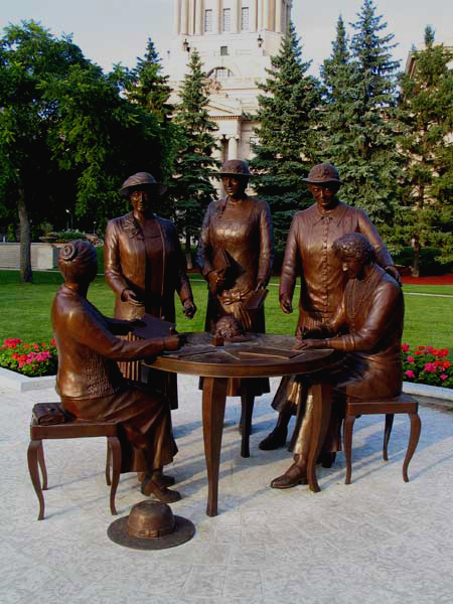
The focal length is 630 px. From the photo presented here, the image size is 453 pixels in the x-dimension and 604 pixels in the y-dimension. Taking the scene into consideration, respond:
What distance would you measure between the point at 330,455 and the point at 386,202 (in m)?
25.7

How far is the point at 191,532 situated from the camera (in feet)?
12.5

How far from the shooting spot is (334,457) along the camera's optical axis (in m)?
5.06

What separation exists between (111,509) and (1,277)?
2284cm

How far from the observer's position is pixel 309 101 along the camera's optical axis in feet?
104

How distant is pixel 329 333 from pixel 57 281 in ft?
66.2

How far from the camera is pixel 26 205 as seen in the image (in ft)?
76.9

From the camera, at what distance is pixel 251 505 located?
167 inches

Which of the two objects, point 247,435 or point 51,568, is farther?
point 247,435

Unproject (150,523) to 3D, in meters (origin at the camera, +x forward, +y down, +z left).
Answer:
(3.73, 1.32, 0.45)

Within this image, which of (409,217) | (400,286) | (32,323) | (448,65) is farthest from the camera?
(448,65)

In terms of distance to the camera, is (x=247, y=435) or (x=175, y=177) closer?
(x=247, y=435)

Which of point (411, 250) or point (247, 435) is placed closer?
point (247, 435)

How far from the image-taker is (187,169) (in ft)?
108

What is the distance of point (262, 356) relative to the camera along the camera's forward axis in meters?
4.02

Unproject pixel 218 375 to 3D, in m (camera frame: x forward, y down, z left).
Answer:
(3.75, 0.44, 0.05)

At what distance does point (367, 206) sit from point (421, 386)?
877 inches

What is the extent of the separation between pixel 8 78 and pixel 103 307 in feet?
34.9

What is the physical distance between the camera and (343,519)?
4020 millimetres

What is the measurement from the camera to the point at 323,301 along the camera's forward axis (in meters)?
5.32

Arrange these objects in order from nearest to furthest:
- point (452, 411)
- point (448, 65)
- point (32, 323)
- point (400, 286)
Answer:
point (400, 286) < point (452, 411) < point (32, 323) < point (448, 65)

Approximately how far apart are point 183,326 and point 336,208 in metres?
7.27

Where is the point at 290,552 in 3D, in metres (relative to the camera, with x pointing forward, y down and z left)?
(3.56, 1.42, -0.36)
